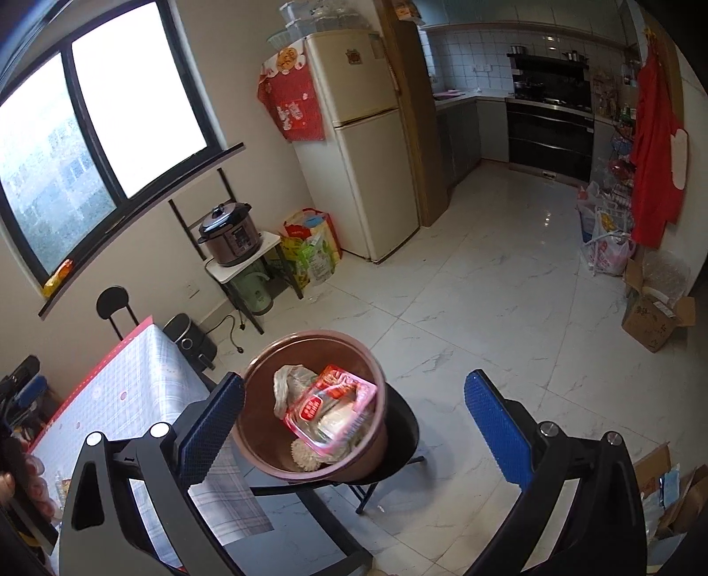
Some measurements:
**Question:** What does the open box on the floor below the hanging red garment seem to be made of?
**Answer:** Brown cardboard

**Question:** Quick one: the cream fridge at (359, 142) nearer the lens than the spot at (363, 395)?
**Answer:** no

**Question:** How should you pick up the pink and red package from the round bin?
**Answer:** Grip it gently, without squashing it

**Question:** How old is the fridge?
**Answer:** I can't tell the fridge's age from a photo.

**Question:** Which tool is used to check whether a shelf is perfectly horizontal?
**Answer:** A spirit level

